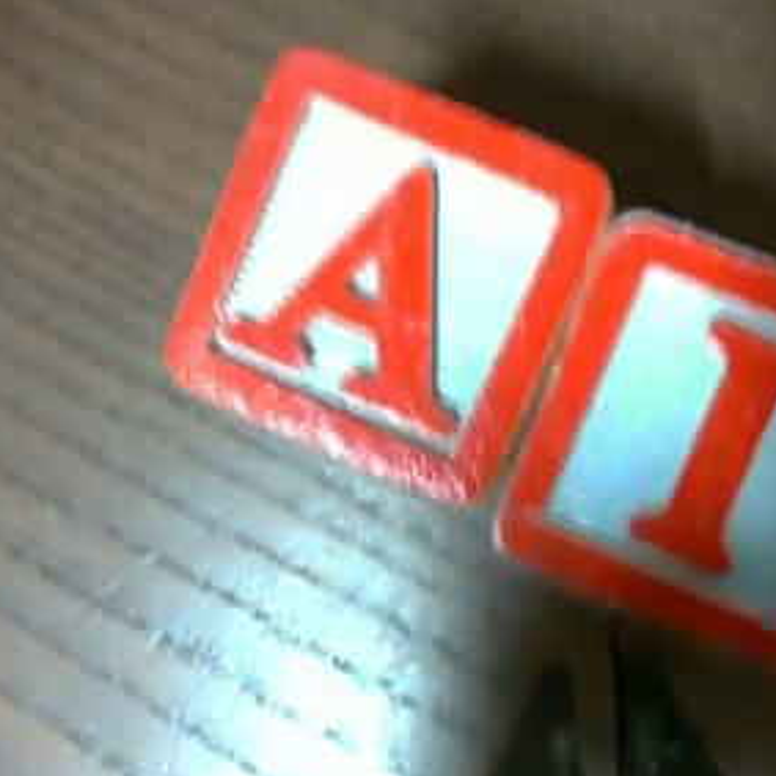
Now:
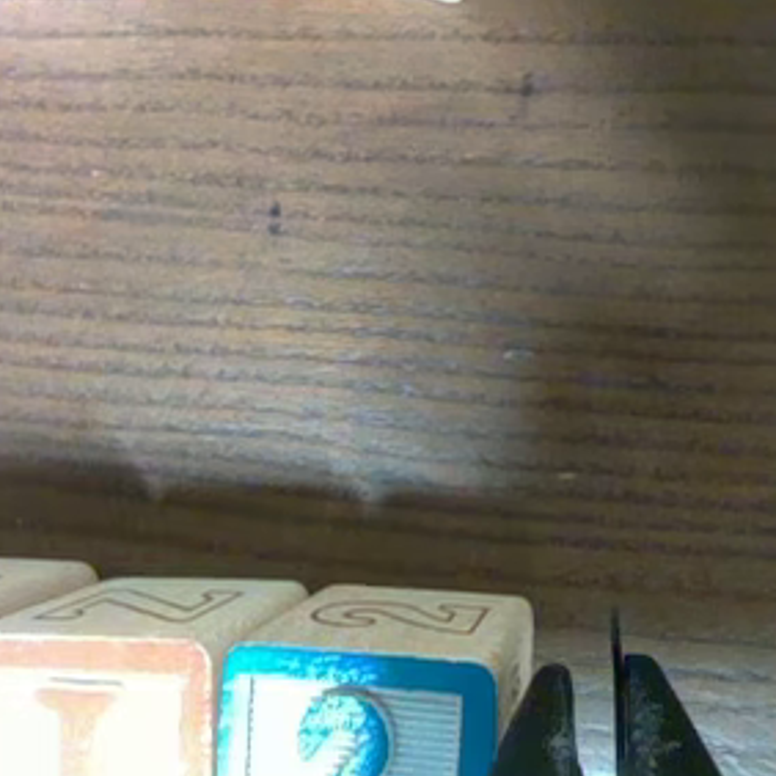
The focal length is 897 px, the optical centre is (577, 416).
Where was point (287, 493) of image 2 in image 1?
out of view
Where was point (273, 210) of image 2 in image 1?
out of view
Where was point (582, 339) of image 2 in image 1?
out of view
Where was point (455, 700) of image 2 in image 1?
out of view
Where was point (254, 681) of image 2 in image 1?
out of view
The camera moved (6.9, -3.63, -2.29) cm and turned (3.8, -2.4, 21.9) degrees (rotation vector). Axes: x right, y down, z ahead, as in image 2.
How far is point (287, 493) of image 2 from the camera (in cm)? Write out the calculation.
Same point in image 1: out of view, so can't triangulate
Estimated depth ≈ 12.3 cm
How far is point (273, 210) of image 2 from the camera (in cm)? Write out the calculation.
Same point in image 1: out of view, so can't triangulate
Estimated depth ≈ 12.3 cm
